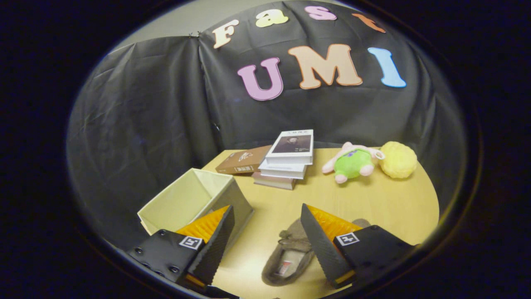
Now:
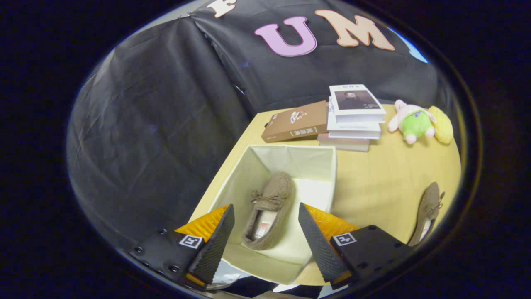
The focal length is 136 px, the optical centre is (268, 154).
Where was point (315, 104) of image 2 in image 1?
[262, 148]
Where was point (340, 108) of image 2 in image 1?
[273, 151]
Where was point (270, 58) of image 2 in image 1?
[244, 100]
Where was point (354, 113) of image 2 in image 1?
[283, 156]
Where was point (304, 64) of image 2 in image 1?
[270, 109]
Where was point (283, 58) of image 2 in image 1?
[255, 101]
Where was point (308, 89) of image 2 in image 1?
[270, 133]
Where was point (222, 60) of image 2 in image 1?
[208, 97]
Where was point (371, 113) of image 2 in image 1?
[298, 156]
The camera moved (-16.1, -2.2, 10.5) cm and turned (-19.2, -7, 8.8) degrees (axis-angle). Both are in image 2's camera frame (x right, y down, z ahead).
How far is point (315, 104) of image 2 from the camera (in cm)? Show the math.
In image 1: (262, 148)
Lens distortion: too large to triangulate
Estimated depth: about 49.1 cm
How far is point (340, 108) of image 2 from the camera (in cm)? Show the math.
In image 1: (273, 151)
Lens distortion: too large to triangulate
Estimated depth: about 36.4 cm
